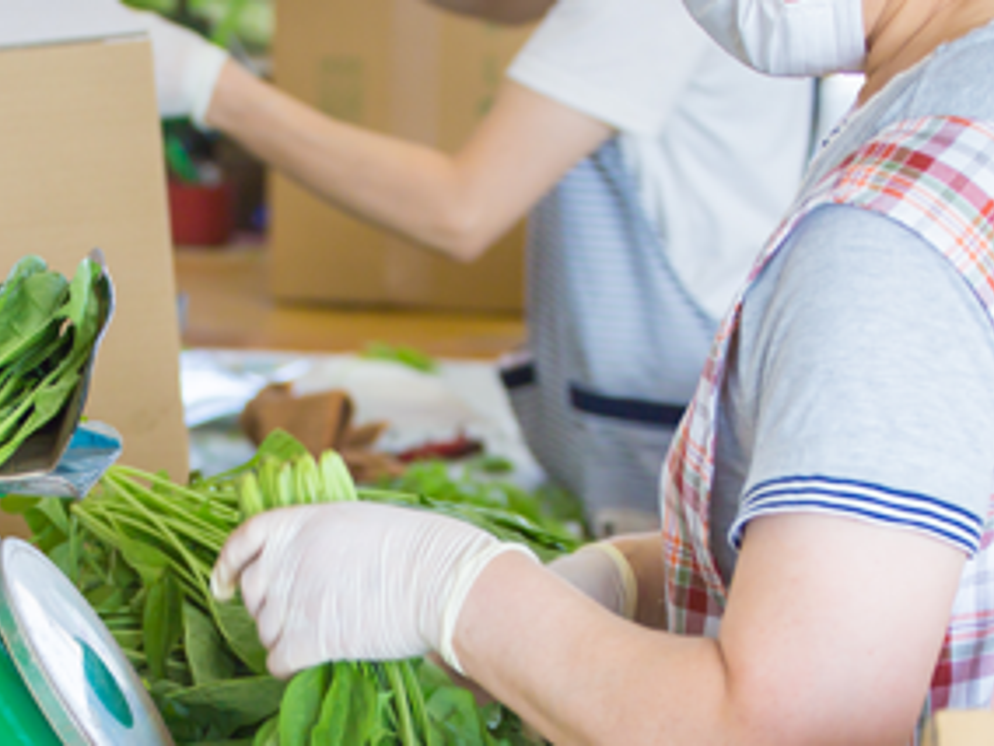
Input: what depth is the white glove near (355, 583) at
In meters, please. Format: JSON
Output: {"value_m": 1.21}
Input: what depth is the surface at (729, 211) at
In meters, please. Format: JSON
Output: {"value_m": 2.14}
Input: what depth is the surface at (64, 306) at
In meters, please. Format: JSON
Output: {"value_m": 1.14}
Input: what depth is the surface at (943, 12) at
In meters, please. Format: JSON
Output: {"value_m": 1.20}
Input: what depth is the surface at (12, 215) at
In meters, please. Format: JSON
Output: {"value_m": 1.67}
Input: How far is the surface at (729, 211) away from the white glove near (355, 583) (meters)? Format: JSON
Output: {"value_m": 1.06}
